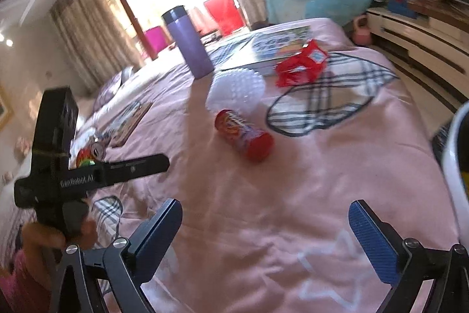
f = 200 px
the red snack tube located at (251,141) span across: 1 inch
